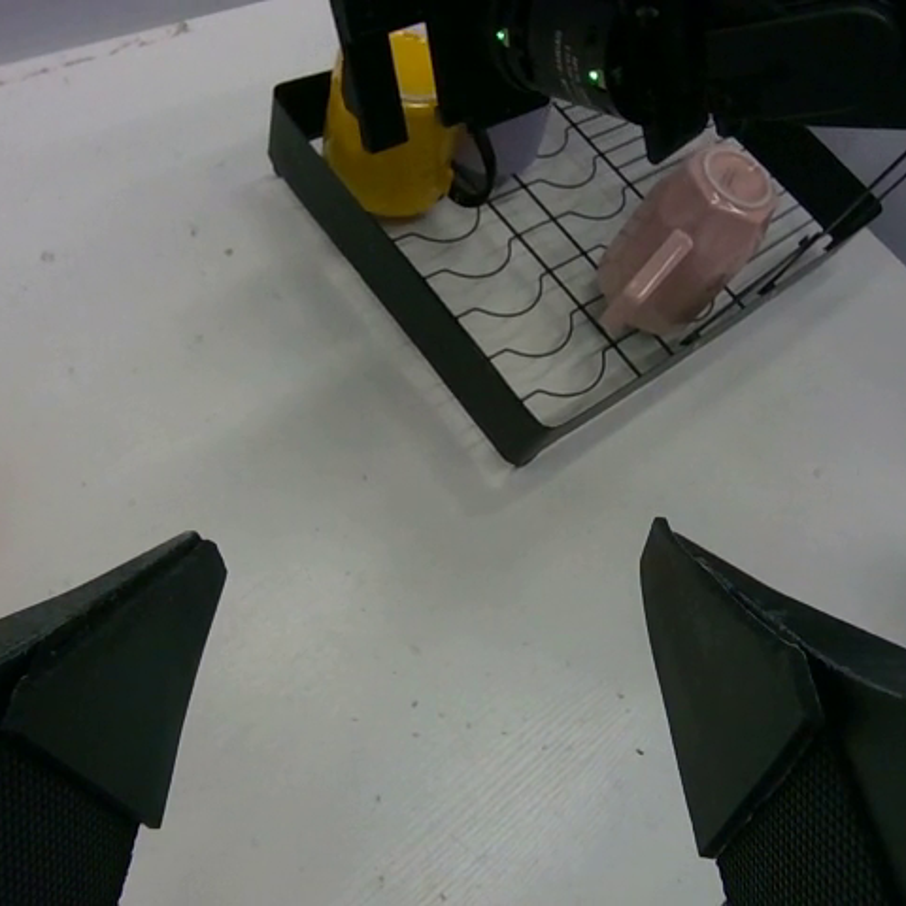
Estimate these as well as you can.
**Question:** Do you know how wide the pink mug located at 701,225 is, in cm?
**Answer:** 7.5 centimeters.

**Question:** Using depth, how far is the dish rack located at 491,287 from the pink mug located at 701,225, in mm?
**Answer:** 150 millimeters.

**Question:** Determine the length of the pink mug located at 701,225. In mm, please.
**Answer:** 135 millimeters.

